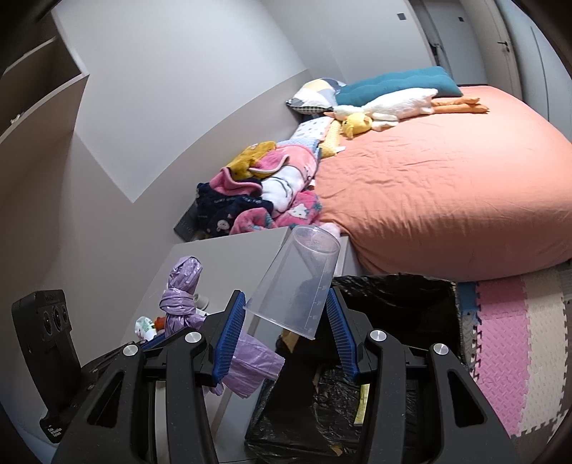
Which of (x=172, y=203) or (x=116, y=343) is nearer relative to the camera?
(x=116, y=343)

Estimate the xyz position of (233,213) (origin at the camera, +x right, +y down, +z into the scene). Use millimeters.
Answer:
(-170, -86, 686)

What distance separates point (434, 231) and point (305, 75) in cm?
230.7

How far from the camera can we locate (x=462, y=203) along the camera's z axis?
1.896 feet

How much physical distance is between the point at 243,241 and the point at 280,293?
413 millimetres

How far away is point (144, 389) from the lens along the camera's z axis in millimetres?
53

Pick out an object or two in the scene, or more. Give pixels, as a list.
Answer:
- upside-down clear plastic cup [297,278]

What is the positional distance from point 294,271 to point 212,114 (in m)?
1.079

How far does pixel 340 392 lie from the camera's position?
42.5cm

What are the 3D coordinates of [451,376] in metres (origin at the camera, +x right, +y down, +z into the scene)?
(0.060, 0.050, 0.050)

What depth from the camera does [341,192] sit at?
2.988 ft

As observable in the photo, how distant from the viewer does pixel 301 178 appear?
0.925 metres

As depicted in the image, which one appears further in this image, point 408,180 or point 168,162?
point 408,180

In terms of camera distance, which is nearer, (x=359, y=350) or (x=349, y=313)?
(x=359, y=350)

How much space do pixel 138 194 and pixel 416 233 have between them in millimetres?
974

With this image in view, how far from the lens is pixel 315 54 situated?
189.6cm

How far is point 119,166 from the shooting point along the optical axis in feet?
1.781

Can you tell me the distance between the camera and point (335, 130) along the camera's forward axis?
1.332 metres
